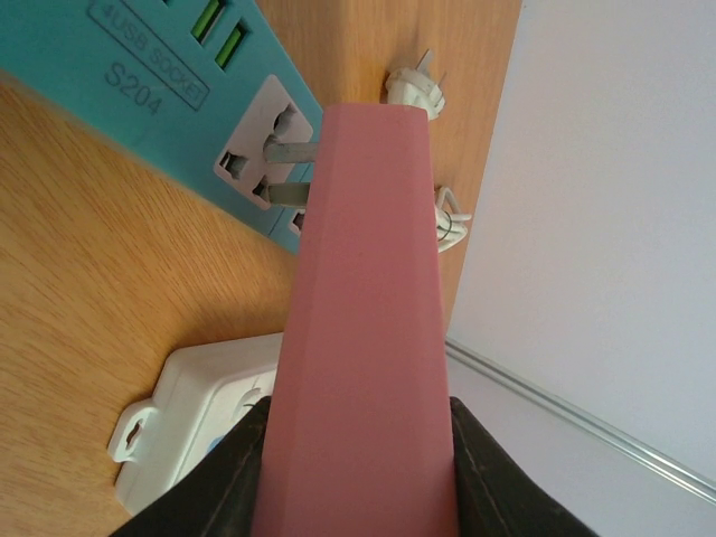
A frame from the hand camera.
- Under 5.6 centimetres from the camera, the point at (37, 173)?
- Nope
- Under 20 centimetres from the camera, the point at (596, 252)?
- Nope
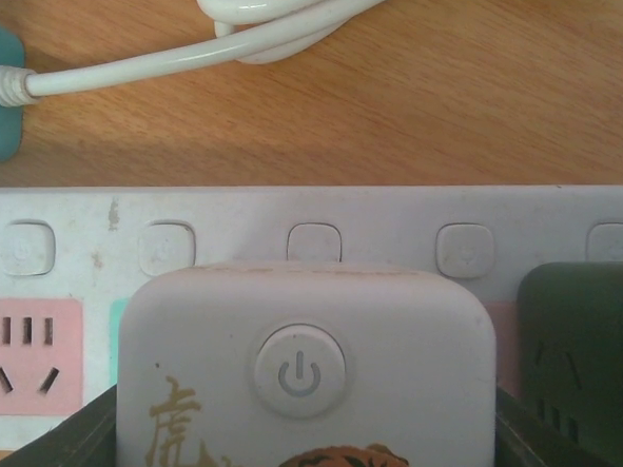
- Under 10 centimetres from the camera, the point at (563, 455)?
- Yep
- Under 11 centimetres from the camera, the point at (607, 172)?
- Nope
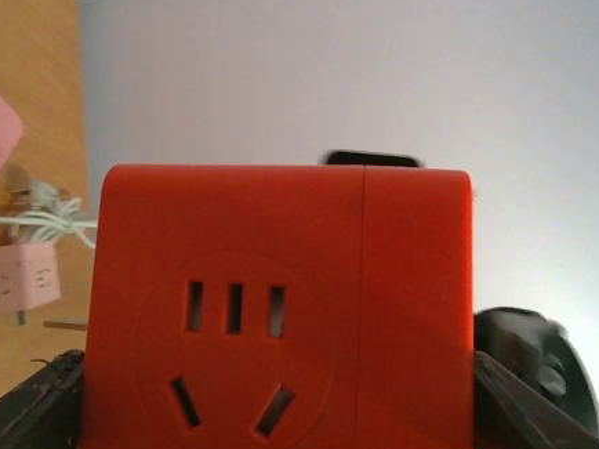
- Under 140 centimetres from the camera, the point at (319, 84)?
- Yep
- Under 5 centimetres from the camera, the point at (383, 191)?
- Nope
